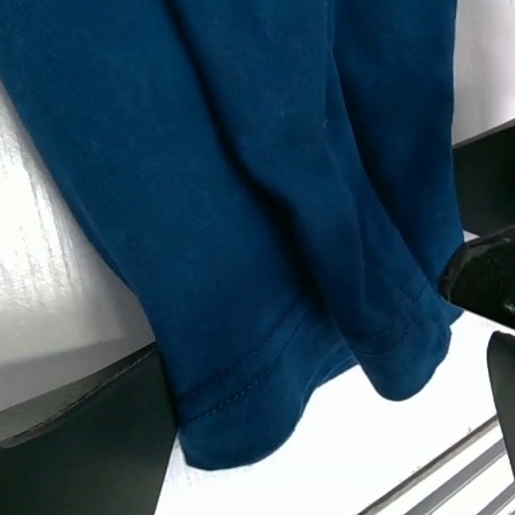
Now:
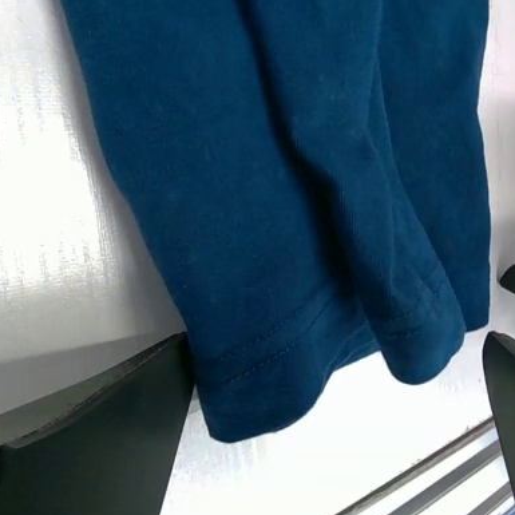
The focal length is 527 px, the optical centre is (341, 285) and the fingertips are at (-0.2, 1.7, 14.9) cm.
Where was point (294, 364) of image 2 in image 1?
[266, 395]
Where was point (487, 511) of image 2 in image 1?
[493, 512]
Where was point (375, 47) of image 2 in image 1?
[325, 52]
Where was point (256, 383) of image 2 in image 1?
[224, 419]
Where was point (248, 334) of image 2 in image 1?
[212, 371]
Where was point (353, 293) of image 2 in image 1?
[327, 310]
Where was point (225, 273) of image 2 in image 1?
[183, 312]
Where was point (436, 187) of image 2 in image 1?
[410, 189]
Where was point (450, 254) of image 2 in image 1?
[430, 257]
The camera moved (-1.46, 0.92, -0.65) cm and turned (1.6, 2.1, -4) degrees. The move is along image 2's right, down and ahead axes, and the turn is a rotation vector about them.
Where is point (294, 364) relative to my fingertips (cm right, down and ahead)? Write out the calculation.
Match in image 1: (266, 395)
Lens distortion: small
Without the rotation = (266, 395) rotated by (-1.6, -2.1, 4) degrees = (238, 405)
Shift in x = 238 - 294 = -56 px
Pixels from centre = 238 - 341 = -103 px
Depth = (focal length × move right - pixels from centre × move ahead) / shift = (527 × (-1.46) - (-103) × (-0.65)) / (-56) = (-769.42 - 66.95) / (-56) = -836.37 / (-56) = 14.9 cm
Right of the camera = (x - centre x) × depth / focal length = (294 - 341) × 14.9 / 527 = -1.3 cm
Down from the camera = (y - centre y) × depth / focal length = (364 - 285) × 14.9 / 527 = 2.2 cm
Offset = (right, down, depth) - fingertips = (-1.3, 2.2, 14.9) - (-0.2, 1.7, 14.9) = (-1.1, 0.5, 0.0) cm
Would closing now pinch that exact spot? yes
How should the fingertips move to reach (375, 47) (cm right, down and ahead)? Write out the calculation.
Match in image 1: (325, 52)
Lens distortion: small
Without the rotation = (325, 52) rotated by (-1.6, -2.1, 4) degrees = (322, 68)
Shift in x = 322 - 375 = -53 px
Pixels from centre = 322 - 341 = -19 px
Depth = (focal length × move right - pixels from centre × move ahead) / shift = (527 × (-1.46) - (-19) × (-0.65)) / (-53) = (-769.42 - 12.35) / (-53) = -781.77 / (-53) = 14.8 cm
Right of the camera = (x - centre x) × depth / focal length = (375 - 341) × 14.8 / 527 = 1.0 cm
Down from the camera = (y - centre y) × depth / focal length = (47 - 285) × 14.8 / 527 = -6.7 cm
Offset = (right, down, depth) - fingertips = (1.0, -6.7, 14.8) - (-0.2, 1.7, 14.9) = (1.2, -8.4, -0.1) cm
Would closing now pinch that exact spot? no
